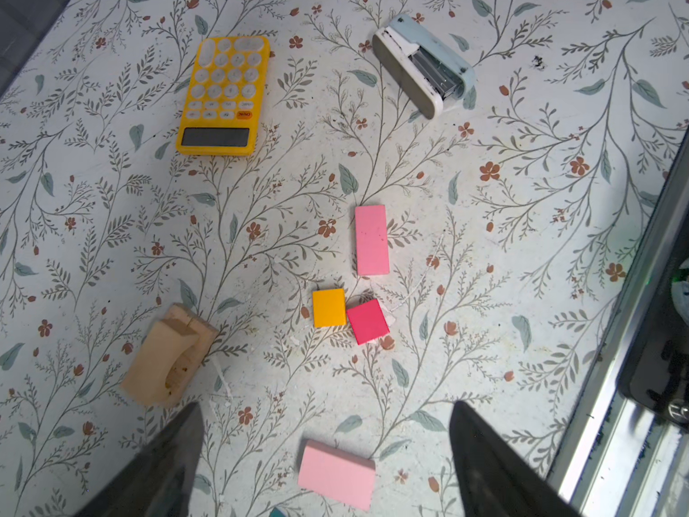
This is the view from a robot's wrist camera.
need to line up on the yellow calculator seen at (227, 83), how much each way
Left by 10.4 cm, up by 8.6 cm
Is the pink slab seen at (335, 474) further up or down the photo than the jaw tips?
Down
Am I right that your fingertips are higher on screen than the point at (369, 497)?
Yes
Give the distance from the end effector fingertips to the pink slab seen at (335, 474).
19.7 cm
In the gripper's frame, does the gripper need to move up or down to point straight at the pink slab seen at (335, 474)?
Down
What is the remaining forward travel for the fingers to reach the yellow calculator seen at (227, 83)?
31.4 cm
